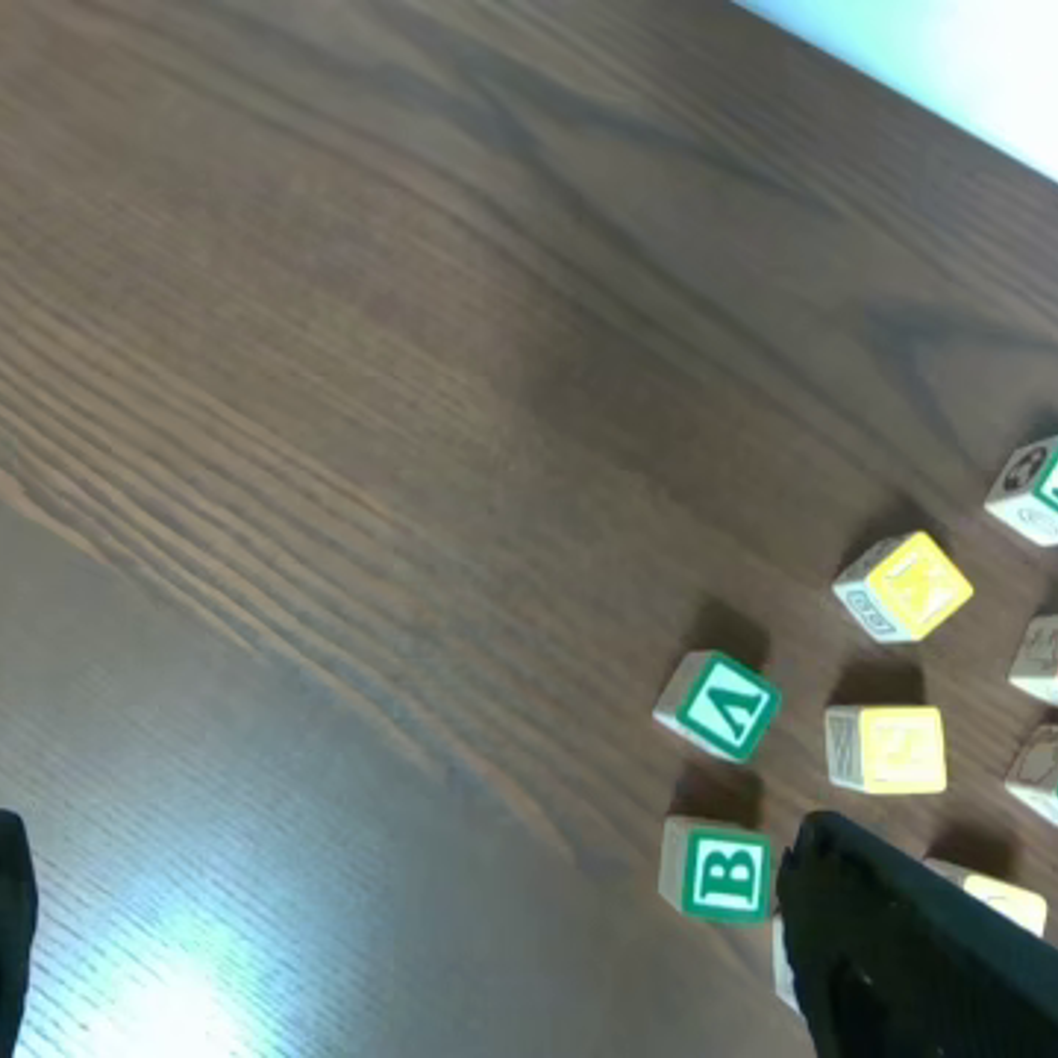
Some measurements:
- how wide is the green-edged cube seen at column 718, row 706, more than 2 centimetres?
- yes
